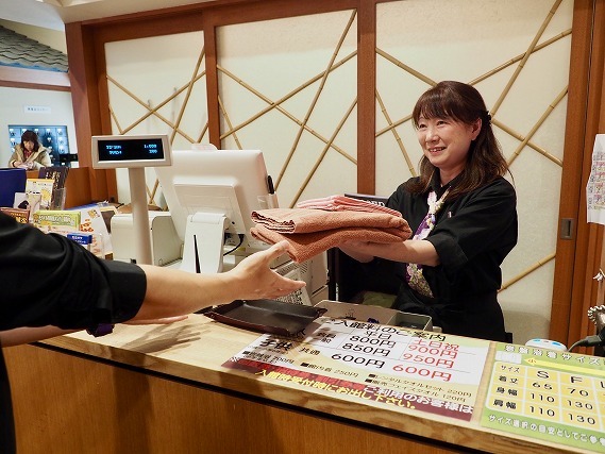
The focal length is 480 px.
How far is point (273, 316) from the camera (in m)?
1.244
